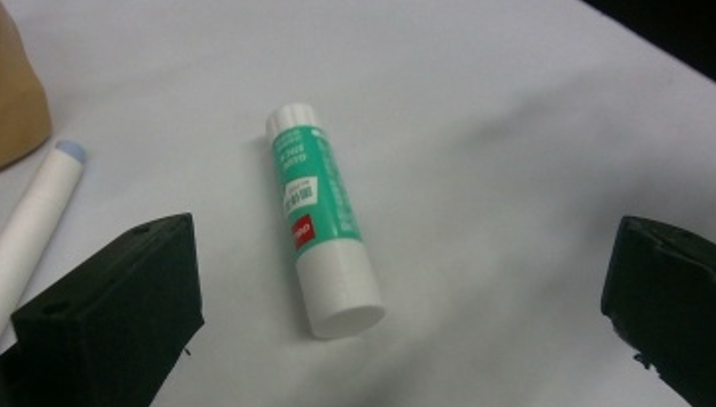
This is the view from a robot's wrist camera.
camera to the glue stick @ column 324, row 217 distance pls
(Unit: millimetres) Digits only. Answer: 151
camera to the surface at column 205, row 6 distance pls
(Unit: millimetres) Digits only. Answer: 258
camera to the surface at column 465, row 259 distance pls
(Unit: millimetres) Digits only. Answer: 185
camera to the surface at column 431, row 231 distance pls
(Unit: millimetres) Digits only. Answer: 191
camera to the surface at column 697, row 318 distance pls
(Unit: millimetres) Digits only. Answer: 68
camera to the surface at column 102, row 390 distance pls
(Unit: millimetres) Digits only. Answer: 60
